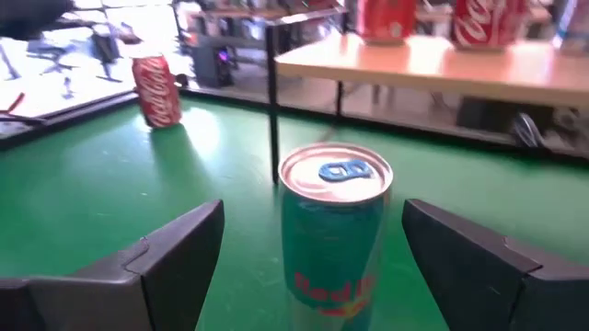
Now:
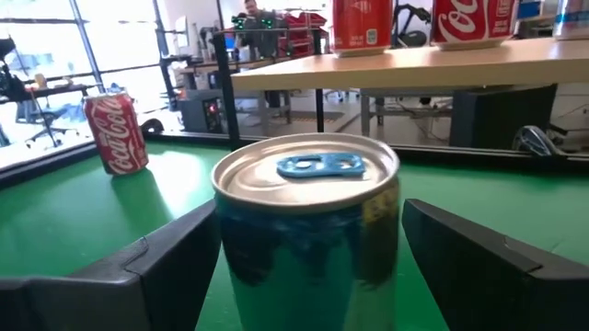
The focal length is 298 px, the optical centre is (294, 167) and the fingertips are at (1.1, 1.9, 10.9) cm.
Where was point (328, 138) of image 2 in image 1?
[348, 147]
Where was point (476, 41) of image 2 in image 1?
[485, 48]
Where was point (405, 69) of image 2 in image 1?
[421, 77]
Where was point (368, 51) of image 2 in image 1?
[392, 41]
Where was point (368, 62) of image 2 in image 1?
[390, 57]
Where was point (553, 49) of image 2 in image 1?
[544, 69]
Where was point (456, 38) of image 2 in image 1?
[468, 42]
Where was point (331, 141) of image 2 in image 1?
[350, 149]
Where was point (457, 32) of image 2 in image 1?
[470, 37]
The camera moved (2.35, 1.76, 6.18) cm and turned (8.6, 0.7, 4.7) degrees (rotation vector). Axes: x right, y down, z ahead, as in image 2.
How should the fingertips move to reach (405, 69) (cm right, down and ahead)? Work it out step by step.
Match in image 1: (421, 77)
Lens distortion: small
Corrected for the turn = (421, 77) rotated by (-8.6, -0.7, -4.7) degrees = (407, 115)
Parallax in y = 115 - 69 = 46 px
Pixels from centre = 115 - 167 = -52 px
Depth = (focal length * move down - pixels from centre * move ahead) / parallax = (298 * 1.76 - (-52) * 6.18) / 46 = (524.48 - (-321.36)) / 46 = 845.84 / 46 = 18.4 cm
Right of the camera = (x - centre x) * depth / focal length = (405 - 294) * 18.4 / 298 = 6.9 cm
Down from the camera = (y - centre y) * depth / focal length = (69 - 167) * 18.4 / 298 = -6.1 cm
Offset = (right, down, depth) - fingertips = (6.9, -6.1, 18.4) - (1.1, 1.9, 10.9) = (5.8, -8.0, 7.5) cm
Between the fingers? no
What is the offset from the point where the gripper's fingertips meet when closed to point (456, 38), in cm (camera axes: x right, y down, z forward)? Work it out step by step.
Match in image 1: (468, 42)
Lens distortion: small
Corrected for the turn = (468, 42) rotated by (-8.6, -0.7, -4.7) degrees = (446, 80)
Parallax in y = 80 - 38 = 42 px
Pixels from centre = 80 - 167 = -87 px
Depth = (focal length * move down - pixels from centre * move ahead) / parallax = (298 * 1.76 - (-87) * 6.18) / 42 = (524.48 - (-537.66)) / 42 = 1062.14 / 42 = 25.3 cm
Right of the camera = (x - centre x) * depth / focal length = (456 - 294) * 25.3 / 298 = 13.8 cm
Down from the camera = (y - centre y) * depth / focal length = (38 - 167) * 25.3 / 298 = -11.0 cm
Offset = (right, down, depth) - fingertips = (13.8, -11.0, 25.3) - (1.1, 1.9, 10.9) = (12.7, -12.9, 14.4) cm
Between the fingers? no
